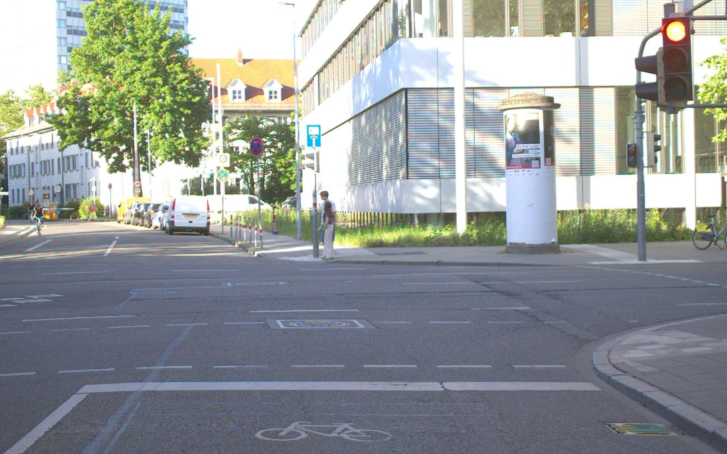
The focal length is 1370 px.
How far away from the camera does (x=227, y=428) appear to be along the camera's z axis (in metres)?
9.48

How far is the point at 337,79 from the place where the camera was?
252ft

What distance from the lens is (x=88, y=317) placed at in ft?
60.6

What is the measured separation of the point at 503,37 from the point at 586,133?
4.40 metres

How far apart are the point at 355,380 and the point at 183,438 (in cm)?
312

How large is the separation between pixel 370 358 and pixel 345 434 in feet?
13.8

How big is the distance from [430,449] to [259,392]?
2.77 metres

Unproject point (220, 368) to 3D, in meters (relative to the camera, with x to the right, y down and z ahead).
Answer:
(-1.30, 1.29, 12.52)

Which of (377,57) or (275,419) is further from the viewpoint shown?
(377,57)

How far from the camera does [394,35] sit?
2117 inches

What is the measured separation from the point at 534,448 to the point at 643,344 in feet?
20.2

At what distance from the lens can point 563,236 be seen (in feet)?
119

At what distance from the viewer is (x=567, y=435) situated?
934 centimetres

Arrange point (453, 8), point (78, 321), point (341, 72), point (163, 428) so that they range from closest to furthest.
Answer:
point (163, 428) < point (78, 321) < point (453, 8) < point (341, 72)

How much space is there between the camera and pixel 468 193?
47139 millimetres

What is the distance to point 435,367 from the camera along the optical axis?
42.2 feet

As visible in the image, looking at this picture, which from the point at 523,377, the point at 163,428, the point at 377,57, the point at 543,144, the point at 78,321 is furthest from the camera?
the point at 377,57

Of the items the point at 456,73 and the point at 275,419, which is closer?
the point at 275,419

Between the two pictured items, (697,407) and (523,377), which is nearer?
(697,407)

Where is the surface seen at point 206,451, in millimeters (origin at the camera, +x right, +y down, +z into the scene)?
(-974, 1386, 8520)

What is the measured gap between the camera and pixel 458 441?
9.02 m

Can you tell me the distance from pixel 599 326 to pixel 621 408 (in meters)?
6.10

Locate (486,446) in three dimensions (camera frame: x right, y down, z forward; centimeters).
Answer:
(79, 140, 881)
